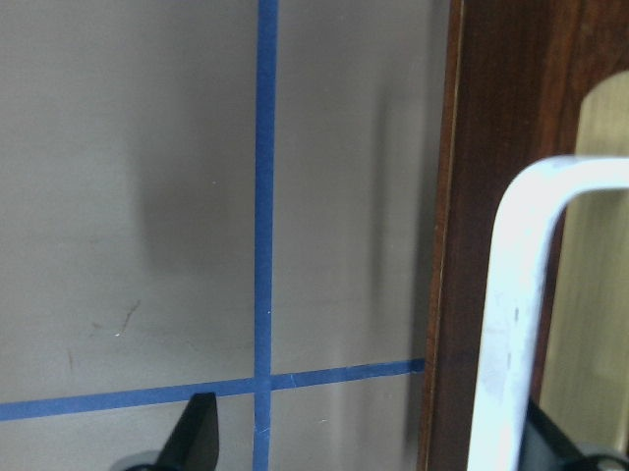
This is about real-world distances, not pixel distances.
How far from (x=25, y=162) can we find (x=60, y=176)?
0.016 meters

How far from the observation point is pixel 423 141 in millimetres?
271

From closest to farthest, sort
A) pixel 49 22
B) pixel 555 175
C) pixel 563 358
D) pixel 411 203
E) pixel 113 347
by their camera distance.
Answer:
pixel 555 175
pixel 563 358
pixel 49 22
pixel 113 347
pixel 411 203

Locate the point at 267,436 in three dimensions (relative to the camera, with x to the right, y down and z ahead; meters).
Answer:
(-0.031, 0.124, 0.285)

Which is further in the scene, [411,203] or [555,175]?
[411,203]

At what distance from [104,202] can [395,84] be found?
0.168 metres

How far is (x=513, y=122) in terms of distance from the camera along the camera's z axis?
0.692 ft

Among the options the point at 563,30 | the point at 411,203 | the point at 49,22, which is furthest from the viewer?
the point at 411,203

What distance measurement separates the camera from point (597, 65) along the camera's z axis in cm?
16.8

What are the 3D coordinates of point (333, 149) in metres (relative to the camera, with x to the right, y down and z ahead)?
(0.009, -0.049, 0.256)

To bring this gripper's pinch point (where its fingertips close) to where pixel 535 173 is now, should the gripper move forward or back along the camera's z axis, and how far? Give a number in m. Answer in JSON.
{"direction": "back", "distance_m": 0.026}

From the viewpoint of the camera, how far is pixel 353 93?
252 millimetres

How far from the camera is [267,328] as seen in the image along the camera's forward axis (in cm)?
26.8

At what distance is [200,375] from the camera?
10.34 inches

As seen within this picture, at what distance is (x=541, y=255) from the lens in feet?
0.424

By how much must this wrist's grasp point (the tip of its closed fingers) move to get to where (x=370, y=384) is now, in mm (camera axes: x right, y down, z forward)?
(22, 39, 138)

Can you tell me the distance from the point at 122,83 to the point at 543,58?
19.0 cm

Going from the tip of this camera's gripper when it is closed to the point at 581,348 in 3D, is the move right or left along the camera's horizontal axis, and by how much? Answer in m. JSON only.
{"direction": "right", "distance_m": 0.078}

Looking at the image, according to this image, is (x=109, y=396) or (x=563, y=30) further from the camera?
(x=109, y=396)

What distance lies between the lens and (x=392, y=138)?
0.264 metres

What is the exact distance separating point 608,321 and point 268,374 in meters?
0.186

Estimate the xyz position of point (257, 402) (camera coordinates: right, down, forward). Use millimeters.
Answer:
(-36, 101, 277)

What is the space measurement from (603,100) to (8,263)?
0.264 metres

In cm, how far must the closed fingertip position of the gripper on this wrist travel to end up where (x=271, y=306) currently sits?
11.4

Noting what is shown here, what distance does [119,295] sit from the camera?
0.240 m

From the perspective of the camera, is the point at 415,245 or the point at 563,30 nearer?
the point at 563,30

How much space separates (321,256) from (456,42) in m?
0.141
